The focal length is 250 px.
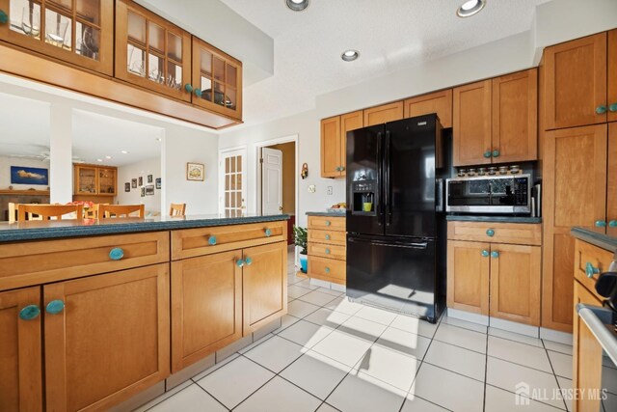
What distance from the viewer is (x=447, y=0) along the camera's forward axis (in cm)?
185

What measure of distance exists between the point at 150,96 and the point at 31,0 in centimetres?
62

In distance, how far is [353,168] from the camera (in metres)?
2.64

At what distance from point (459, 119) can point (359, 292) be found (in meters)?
2.02

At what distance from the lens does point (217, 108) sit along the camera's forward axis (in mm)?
2029

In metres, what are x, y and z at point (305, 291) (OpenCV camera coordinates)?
(-0.04, 1.02, 2.95)

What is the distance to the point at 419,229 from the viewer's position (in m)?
2.23

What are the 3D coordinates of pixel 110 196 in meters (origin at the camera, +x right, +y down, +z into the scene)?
(-7.96, -0.39, 10.00)

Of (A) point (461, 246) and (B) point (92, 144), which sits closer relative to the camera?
(A) point (461, 246)

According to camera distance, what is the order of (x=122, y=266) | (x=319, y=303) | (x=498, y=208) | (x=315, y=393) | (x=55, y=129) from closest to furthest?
(x=122, y=266)
(x=315, y=393)
(x=498, y=208)
(x=319, y=303)
(x=55, y=129)

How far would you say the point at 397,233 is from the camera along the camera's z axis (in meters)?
2.34

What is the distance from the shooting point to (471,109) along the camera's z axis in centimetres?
241

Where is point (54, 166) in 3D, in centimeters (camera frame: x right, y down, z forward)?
(-333, -52, 326)

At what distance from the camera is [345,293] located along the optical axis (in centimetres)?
285

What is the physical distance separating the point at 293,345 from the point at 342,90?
2.99m

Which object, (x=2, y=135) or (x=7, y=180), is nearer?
(x=2, y=135)

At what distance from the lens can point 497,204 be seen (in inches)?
83.8

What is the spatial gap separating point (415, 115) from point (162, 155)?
426 cm

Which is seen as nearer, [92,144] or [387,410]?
[387,410]

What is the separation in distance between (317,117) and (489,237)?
265cm

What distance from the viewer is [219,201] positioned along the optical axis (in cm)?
539

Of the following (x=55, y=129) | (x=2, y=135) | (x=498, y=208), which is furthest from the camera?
(x=2, y=135)

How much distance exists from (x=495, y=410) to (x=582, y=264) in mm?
841
